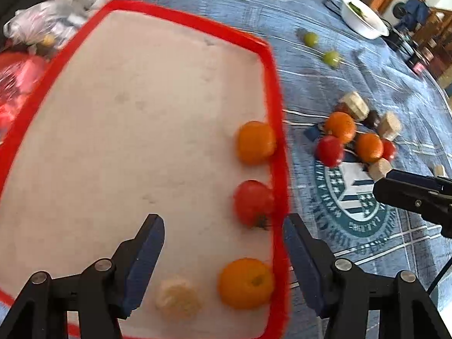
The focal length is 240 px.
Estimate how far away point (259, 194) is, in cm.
15.8
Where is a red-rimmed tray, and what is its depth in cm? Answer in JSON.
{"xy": [184, 338], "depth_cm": 11.3}
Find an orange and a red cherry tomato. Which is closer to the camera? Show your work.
Orange: at (246, 283), depth ~ 12.3 cm
Red cherry tomato: at (254, 203), depth ~ 15.4 cm
Compare the depths: 12.3 < 15.4
Closer to the camera: orange
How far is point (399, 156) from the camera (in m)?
0.276
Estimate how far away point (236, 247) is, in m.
0.157
